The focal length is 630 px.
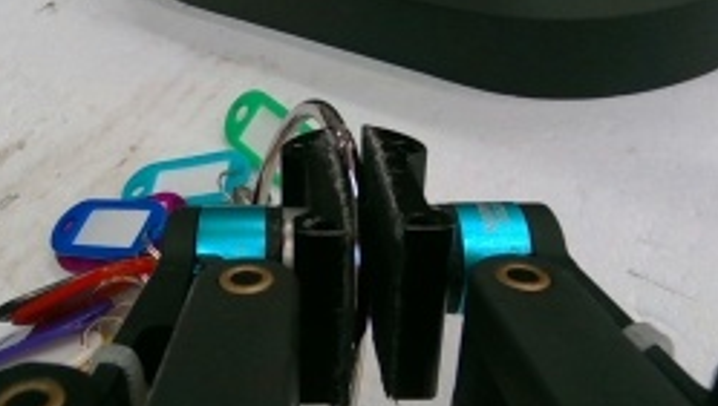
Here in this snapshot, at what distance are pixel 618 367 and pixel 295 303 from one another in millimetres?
34

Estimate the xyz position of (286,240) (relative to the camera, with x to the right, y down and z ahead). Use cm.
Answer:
(-1.0, 0.5, 8.9)

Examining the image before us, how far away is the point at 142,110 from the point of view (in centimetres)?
24.2

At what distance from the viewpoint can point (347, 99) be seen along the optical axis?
22.5 centimetres

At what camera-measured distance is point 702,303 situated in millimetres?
154

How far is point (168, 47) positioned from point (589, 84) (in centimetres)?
17.1

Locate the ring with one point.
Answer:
[281,142]

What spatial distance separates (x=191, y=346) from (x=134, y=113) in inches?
7.88

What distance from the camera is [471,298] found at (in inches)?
3.09

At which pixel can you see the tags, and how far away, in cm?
(119, 226), 18.7 cm

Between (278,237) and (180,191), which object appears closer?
(278,237)

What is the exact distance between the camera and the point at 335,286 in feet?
0.286

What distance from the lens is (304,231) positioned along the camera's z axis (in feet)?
0.288

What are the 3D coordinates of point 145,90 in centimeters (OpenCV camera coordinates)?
(-8.8, -4.6, 25.1)

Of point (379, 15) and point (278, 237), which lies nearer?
point (278, 237)

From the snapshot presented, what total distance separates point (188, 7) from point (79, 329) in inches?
6.86

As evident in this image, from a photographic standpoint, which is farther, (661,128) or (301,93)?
(301,93)

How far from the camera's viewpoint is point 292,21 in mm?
249

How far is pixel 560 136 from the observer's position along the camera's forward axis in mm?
195
